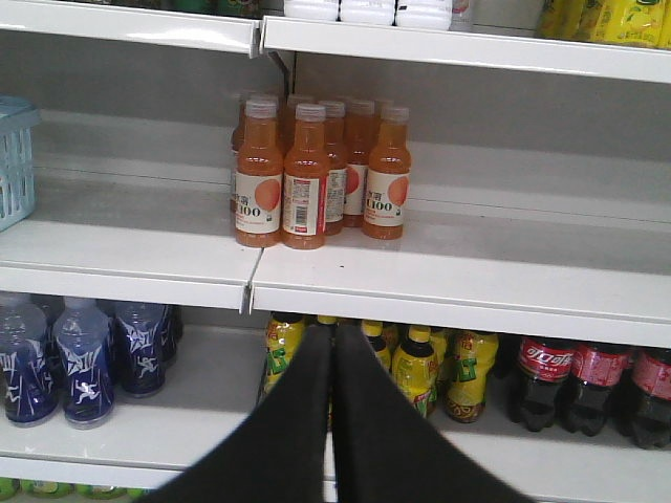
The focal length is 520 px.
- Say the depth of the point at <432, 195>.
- About 93.8 cm from the camera.
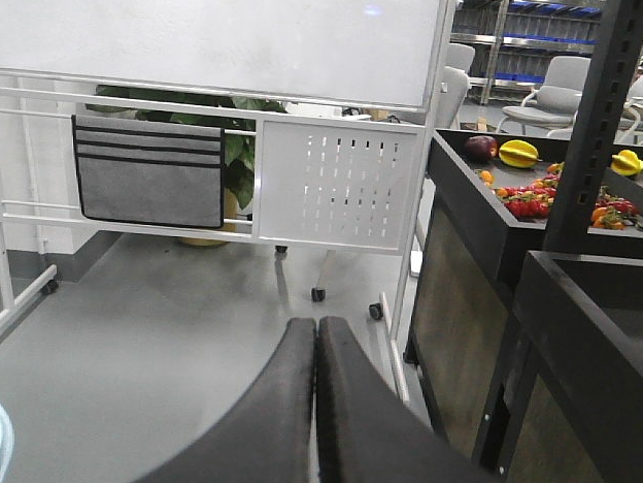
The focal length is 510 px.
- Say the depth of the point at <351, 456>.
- About 6.7 cm from the camera.
